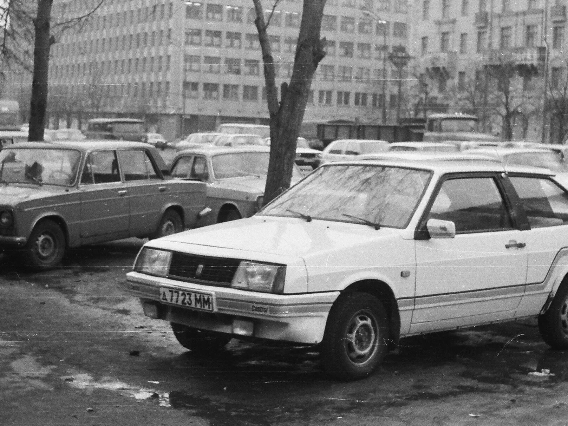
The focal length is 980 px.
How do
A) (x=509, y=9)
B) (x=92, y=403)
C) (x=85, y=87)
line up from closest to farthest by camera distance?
1. (x=92, y=403)
2. (x=509, y=9)
3. (x=85, y=87)

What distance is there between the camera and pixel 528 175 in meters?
8.12

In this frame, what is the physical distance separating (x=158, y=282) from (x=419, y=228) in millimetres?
1871

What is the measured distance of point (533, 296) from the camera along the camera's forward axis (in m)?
7.69

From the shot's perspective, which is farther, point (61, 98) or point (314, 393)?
point (61, 98)

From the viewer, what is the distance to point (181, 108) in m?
74.2

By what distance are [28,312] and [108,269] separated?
3162 mm

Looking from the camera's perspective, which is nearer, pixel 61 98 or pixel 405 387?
pixel 405 387

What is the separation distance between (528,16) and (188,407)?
45.4ft

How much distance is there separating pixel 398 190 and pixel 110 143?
279 inches

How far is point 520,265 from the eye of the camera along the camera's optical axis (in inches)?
296

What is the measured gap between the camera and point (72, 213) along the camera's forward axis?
40.8 feet

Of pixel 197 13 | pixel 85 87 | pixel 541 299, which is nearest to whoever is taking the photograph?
pixel 541 299

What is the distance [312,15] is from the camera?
14183mm

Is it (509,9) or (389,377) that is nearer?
(389,377)

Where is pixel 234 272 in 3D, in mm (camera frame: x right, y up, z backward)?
(-324, -390, -6443)

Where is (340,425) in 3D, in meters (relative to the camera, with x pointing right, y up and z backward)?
(0.32, -1.22, -5.59)

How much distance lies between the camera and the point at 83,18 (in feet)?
52.3

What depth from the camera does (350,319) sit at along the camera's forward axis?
648cm

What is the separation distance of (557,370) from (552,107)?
1744cm

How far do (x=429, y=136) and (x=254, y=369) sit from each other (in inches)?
1408

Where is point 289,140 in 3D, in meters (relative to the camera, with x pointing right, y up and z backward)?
(0.08, 1.06, -14.25)

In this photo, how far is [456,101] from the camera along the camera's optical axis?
3145 cm
